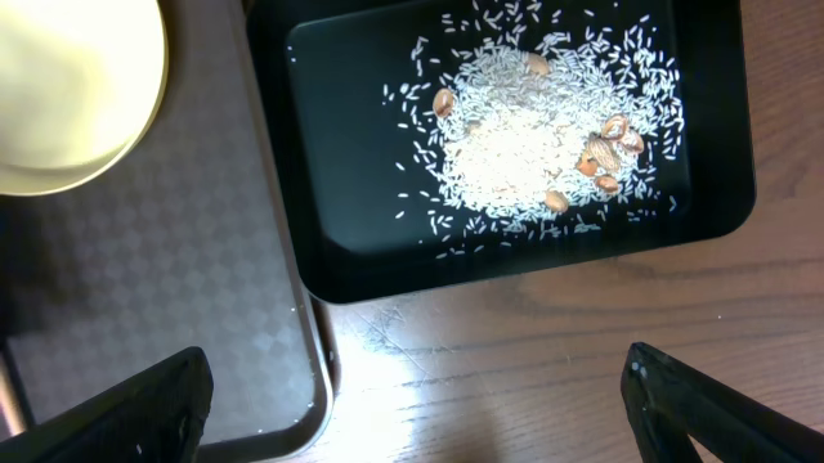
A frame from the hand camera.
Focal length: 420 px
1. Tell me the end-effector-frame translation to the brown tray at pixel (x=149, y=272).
The TCP reaches the brown tray at pixel (x=149, y=272) after a tool-frame translation of 0.18 m left, 0.07 m down and 0.18 m forward.
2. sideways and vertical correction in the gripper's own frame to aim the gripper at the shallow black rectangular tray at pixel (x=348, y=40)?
To center the shallow black rectangular tray at pixel (x=348, y=40) on the tool axis, the gripper moves 0.04 m left and 0.07 m up.
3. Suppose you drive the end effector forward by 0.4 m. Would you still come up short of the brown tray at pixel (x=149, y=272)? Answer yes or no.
No
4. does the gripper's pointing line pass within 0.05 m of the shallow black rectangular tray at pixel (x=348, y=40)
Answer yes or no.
No
